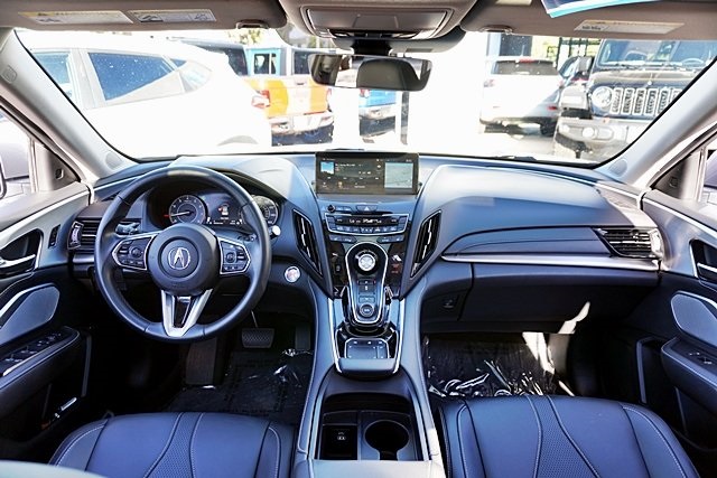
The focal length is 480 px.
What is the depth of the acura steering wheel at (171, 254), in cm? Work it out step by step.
Opposite edges: (93, 254), (272, 254)
Real span ≈ 38.2 cm
Span in pixels = 272 - 93 = 179 px
Depth = focal length × real span / span in pixels = 480 × 38.2 / 179 = 102.4 cm
